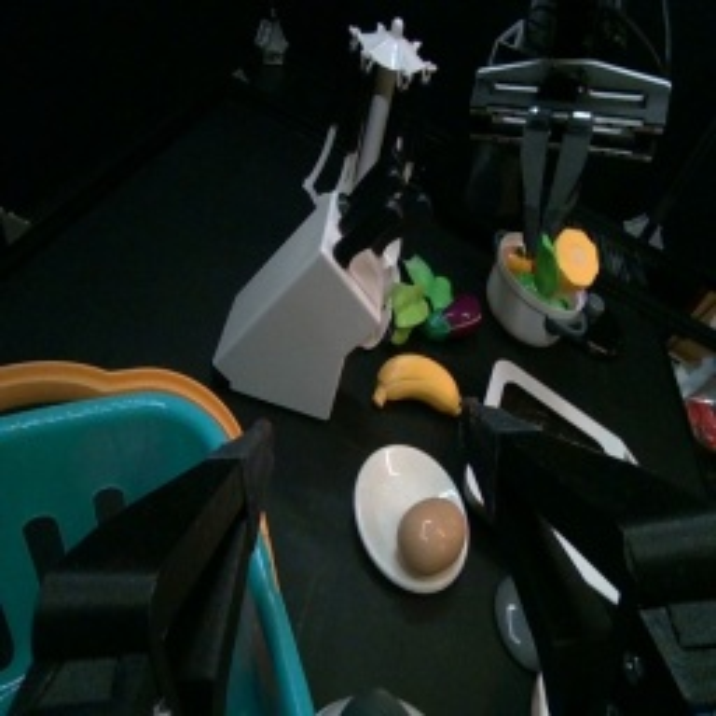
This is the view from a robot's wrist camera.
ok so point (208, 692) and point (639, 591), which one is further away from the camera in this shot
Use a full sentence.
Of point (208, 692) and point (639, 591), the one farther from the camera is point (208, 692).
20 centimeters — is point (110, 650) closer than that to the camera? Write 1 for yes and 0 for no.
1
distance from point (692, 599) to point (74, 653) (cm)? Use a full sentence.
A straight line from point (692, 599) to point (74, 653) would be 10.0 centimeters long.
What's the range from the camera to point (692, 599) (cm)? Use a full sentence.
Point (692, 599) has a depth from the camera of 7.2 centimeters.
What's the z-distance of point (74, 653) from the camera (cm)? Use a full sentence.
The camera is separated from point (74, 653) by 6.8 centimeters.
